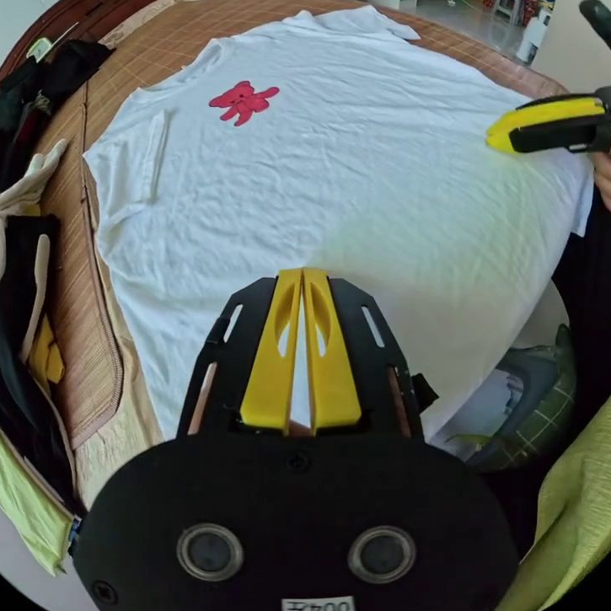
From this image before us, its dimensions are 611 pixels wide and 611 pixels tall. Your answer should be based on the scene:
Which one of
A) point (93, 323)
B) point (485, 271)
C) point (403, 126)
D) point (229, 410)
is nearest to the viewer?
point (229, 410)

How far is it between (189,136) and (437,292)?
40.3 cm

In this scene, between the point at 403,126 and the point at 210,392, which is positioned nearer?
the point at 210,392

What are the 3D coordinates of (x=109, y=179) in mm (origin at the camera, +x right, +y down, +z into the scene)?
(-353, -213, 295)

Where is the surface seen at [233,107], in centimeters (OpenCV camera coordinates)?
(-11.3, -31.0, 28.1)

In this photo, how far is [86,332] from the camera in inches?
10.65

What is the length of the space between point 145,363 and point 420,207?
1.081ft

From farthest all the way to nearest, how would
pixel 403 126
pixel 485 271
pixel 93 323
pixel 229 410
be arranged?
pixel 93 323
pixel 403 126
pixel 485 271
pixel 229 410

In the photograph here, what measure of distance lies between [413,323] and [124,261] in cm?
34.9

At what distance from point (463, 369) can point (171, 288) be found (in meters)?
0.30

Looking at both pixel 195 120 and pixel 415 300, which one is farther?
pixel 195 120

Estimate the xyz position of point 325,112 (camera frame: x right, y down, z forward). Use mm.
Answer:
(30, -257, 252)

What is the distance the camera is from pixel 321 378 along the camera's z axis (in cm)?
7.4

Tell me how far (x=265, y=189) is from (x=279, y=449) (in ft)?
0.85

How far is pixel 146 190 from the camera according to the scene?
0.915 ft

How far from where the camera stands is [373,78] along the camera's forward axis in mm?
250

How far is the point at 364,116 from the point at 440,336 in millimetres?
277

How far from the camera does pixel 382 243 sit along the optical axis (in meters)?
0.20

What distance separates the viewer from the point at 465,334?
0.17 m

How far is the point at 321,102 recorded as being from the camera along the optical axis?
0.26m

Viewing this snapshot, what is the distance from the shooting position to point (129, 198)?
28.1 centimetres

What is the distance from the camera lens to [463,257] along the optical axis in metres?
0.18
